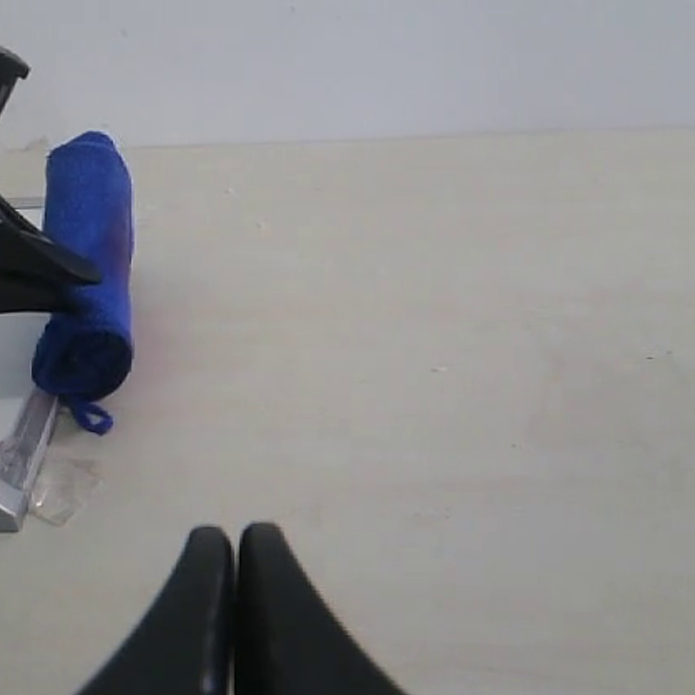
How much should the claw move across and up or down to aim at the blue cloth seen at (90, 200)? A rough figure will do.
=> left 8 centimeters, up 0 centimeters
gripper pushed 24 centimeters where it points... still short of the blue cloth seen at (90, 200)?
=> yes
